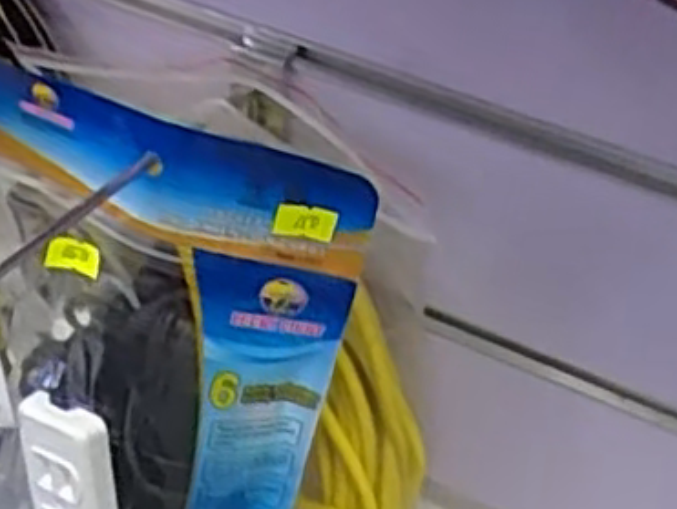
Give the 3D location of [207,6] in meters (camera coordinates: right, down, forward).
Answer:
(-0.048, -0.092, 0.431)

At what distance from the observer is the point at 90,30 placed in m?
0.47

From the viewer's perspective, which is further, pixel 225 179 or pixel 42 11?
pixel 42 11

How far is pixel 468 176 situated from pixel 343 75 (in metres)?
0.06

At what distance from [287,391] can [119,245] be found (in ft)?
0.27

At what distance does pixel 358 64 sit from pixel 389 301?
10.3 centimetres

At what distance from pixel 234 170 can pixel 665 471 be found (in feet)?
0.70

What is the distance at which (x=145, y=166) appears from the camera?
0.39 meters

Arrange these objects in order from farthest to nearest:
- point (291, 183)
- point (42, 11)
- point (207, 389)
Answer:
point (42, 11), point (207, 389), point (291, 183)

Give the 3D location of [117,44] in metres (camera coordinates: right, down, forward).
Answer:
(-0.087, -0.082, 0.459)

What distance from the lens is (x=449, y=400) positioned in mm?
484

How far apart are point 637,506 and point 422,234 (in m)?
0.17

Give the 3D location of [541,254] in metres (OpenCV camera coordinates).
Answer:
(0.074, 0.000, 0.416)

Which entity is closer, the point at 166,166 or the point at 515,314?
the point at 166,166

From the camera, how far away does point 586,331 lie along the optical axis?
0.43 m

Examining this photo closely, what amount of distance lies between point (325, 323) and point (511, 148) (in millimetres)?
93

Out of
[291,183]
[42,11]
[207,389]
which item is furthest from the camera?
[42,11]

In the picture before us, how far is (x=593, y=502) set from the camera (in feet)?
1.56

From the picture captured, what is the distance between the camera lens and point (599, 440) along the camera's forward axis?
0.46 m

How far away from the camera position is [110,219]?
40.4 cm

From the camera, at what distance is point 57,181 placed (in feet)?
1.39

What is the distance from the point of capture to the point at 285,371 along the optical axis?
427mm

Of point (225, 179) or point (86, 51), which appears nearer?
point (225, 179)
